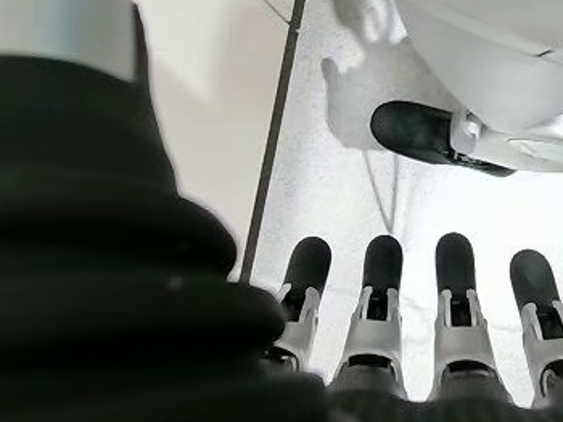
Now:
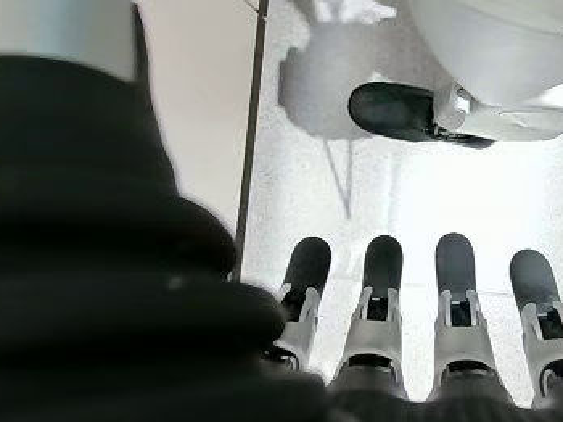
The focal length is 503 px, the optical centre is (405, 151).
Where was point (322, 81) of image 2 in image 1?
[348, 96]
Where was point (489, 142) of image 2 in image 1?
[509, 171]
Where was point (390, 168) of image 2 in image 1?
[407, 188]
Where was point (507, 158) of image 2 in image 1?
[528, 188]
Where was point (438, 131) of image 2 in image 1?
[457, 155]
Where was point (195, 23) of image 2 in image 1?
[225, 31]
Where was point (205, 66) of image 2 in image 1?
[231, 74]
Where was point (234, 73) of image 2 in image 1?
[260, 82]
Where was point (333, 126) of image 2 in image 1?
[354, 141]
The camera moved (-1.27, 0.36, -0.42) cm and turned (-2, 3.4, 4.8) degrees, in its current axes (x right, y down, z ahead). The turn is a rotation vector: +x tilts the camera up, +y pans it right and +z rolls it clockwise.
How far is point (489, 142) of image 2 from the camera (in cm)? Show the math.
In image 1: (509, 171)
Lens distortion: small
Without the rotation = (509, 171) rotated by (2, -3.4, -4.8) degrees = (479, 146)
Disparity in x = 479 − 489 = -10 px
Pixels from centre = 479 − 405 = 74 px
Depth = (focal length × move right − pixels from centre × move ahead) ÷ disparity = (503 × (-1.27) − 74 × (-0.42)) ÷ (-10) = (-638.81 − (-31.08)) ÷ (-10) = -607.73 ÷ (-10) = 60.8 cm
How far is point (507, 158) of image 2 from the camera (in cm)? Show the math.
In image 1: (528, 188)
Lens distortion: small
Without the rotation = (528, 188) rotated by (2, -3.4, -4.8) degrees = (499, 161)
Disparity in x = 499 − 507 = -8 px, too small to triangulate
Depth by eye ≈ 62.0 cm
